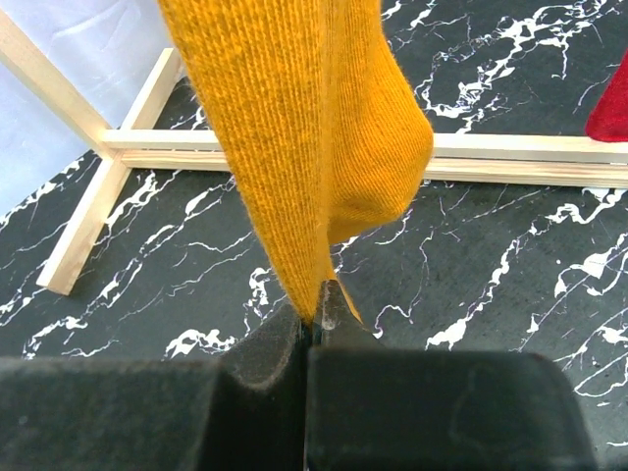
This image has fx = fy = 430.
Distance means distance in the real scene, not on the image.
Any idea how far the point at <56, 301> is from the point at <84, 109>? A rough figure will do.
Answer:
approx 16 centimetres
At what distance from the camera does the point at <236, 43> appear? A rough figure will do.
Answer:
About 6 centimetres from the camera.
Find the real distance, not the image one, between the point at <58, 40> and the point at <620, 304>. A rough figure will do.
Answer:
I'd say 51 centimetres.
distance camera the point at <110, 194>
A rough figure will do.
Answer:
Depth: 40 centimetres.
